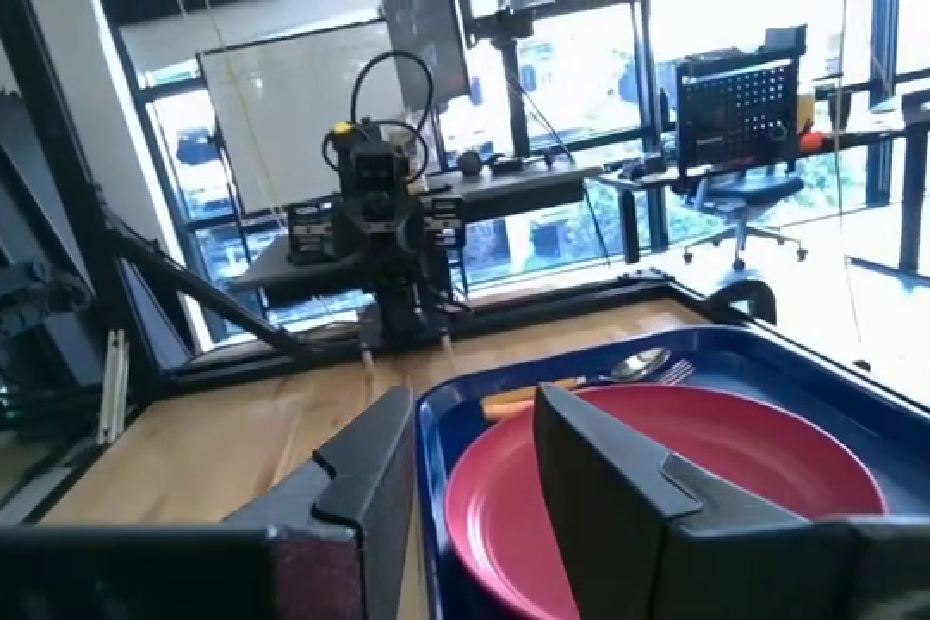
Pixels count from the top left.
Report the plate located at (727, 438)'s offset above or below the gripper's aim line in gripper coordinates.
down by 17.5 centimeters
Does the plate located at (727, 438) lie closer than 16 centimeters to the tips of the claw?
nope
